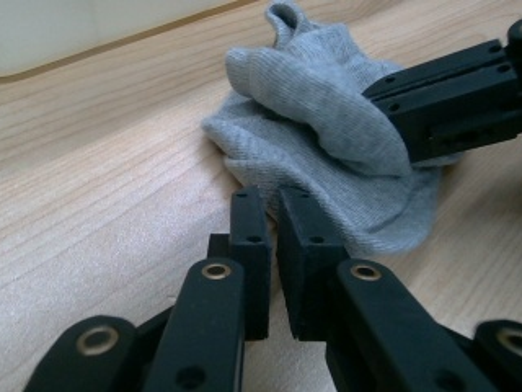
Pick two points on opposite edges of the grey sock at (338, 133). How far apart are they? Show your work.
Actual size: about 8.2 cm
Edges: (225, 61), (436, 196)
Apparent size = sqrt((436 - 225)^2 + (196 - 61)^2) = 250 px
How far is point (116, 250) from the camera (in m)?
0.106
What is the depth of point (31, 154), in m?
0.119
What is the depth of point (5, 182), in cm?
11.2
